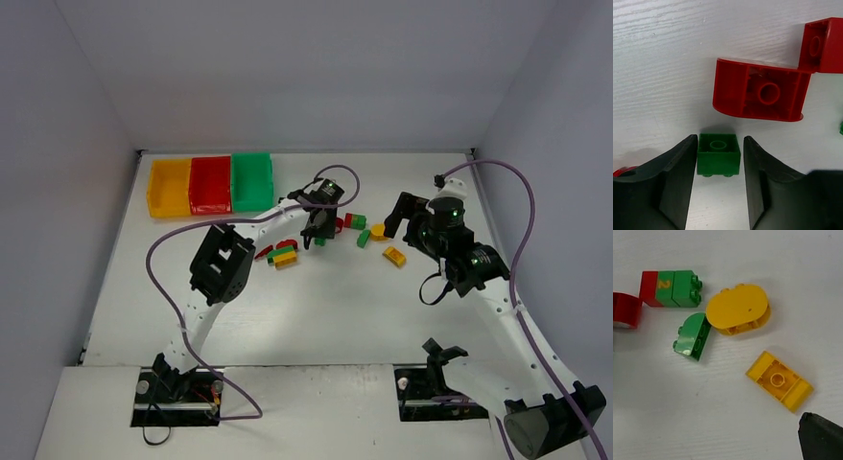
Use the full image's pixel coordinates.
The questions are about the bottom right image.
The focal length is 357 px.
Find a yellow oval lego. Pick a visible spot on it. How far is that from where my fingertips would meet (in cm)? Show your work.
Where the fingertips would meet: pixel (691, 420), depth: about 14.9 cm
Yellow oval lego: pixel (736, 309), depth: about 35.3 cm
Ahead = object depth - fingertip depth = 35.3 - 14.9 = 20.4 cm
Right of the fingertips: about 4.6 cm
Down from the fingertips: about -8.2 cm
Straight-line distance = sqrt(ahead^2 + right^2 + down^2) = sqrt(20.4^2 + 4.6^2 + (-8.2)^2) = 22.5 cm
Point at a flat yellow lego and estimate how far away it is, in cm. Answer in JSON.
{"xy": [780, 382], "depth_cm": 34.9}
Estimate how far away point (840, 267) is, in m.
0.358
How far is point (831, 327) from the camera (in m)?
0.352
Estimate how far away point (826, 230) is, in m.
0.368
